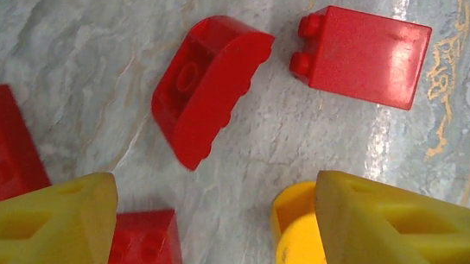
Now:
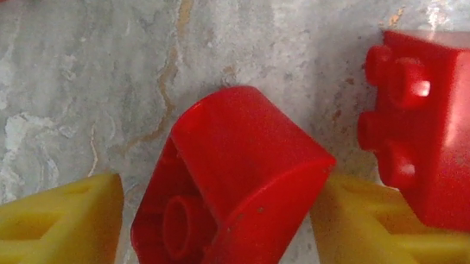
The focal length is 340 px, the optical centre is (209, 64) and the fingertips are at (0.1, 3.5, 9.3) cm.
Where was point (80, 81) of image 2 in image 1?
[134, 6]
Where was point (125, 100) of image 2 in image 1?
[159, 21]
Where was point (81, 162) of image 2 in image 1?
[122, 59]
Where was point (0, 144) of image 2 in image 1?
[70, 43]
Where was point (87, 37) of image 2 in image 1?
out of view
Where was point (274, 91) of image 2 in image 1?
[247, 23]
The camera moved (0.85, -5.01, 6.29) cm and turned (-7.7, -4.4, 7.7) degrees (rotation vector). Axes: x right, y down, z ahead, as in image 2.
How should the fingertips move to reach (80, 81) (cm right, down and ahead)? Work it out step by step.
Match in image 1: (134, 6)
Lens distortion: small
Corrected for the turn = (134, 6) rotated by (7.7, 4.4, -7.7) degrees = (149, -32)
Parallax in y = -32 - 81 = -113 px
Pixels from centre = -32 - 64 = -96 px
Depth = (focal length × move down - pixels from centre × move ahead) / parallax = (340 × (-5.01) - (-96) × 6.29) / (-113) = (-1703.4 - (-603.84)) / (-113) = -1099.56 / (-113) = 9.7 cm
Right of the camera = (x - centre x) × depth / focal length = (80 - 209) × 9.7 / 340 = -3.7 cm
Down from the camera = (y - centre y) × depth / focal length = (81 - 64) × 9.7 / 340 = 0.5 cm
Offset = (right, down, depth) - fingertips = (-3.7, 0.5, 9.7) - (0.1, 3.5, 9.3) = (-3.8, -3.0, 0.4) cm
Between the fingers? no
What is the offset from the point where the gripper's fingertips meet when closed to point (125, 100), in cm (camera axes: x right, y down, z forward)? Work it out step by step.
Match in image 1: (159, 21)
Lens distortion: small
Corrected for the turn = (159, 21) rotated by (7.7, 4.4, -7.7) degrees = (176, -20)
Parallax in y = -20 - 100 = -120 px
Pixels from centre = -20 - 64 = -84 px
Depth = (focal length × move down - pixels from centre × move ahead) / parallax = (340 × (-5.01) - (-84) × 6.29) / (-120) = (-1703.4 - (-528.36)) / (-120) = -1175.04 / (-120) = 9.8 cm
Right of the camera = (x - centre x) × depth / focal length = (125 - 209) × 9.8 / 340 = -2.4 cm
Down from the camera = (y - centre y) × depth / focal length = (100 - 64) × 9.8 / 340 = 1.0 cm
Offset = (right, down, depth) - fingertips = (-2.4, 1.0, 9.8) - (0.1, 3.5, 9.3) = (-2.5, -2.5, 0.5) cm
Between the fingers? no
